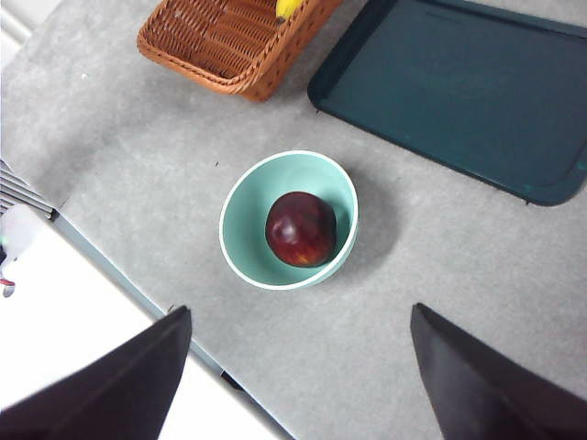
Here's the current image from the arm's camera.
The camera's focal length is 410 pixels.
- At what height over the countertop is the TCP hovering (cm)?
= 22.2
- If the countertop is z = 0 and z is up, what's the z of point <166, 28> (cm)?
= 4.4
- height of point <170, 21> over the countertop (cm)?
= 4.4
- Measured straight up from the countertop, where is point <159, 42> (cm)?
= 4.2
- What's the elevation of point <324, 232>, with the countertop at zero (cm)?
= 4.0
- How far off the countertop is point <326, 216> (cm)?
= 3.9
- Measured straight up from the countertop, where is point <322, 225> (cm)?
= 4.4
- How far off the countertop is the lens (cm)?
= 34.0
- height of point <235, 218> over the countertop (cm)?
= 5.3
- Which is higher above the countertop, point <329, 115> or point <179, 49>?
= point <179, 49>
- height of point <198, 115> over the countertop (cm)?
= 0.0
